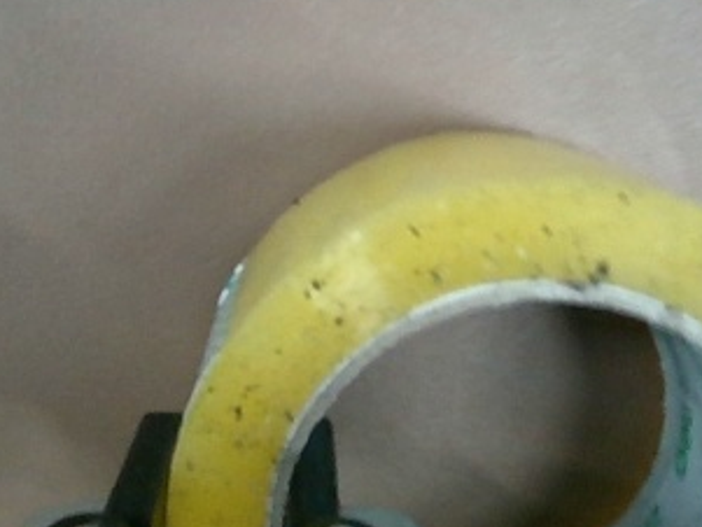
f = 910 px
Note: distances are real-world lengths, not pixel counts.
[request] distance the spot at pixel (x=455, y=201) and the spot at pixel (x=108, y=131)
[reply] About 0.077 meters.
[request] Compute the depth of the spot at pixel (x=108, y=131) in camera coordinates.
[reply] About 0.168 meters.
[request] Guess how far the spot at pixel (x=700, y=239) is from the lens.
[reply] About 0.125 meters.
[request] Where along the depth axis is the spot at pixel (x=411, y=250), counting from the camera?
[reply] About 0.124 meters.
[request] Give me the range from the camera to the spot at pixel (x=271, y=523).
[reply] About 0.135 meters.
